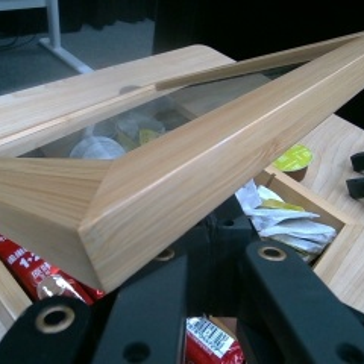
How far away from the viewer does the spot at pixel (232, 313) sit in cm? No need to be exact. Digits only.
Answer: 9
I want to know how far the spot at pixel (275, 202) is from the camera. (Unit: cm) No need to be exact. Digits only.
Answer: 27
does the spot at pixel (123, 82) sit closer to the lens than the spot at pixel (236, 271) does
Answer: no
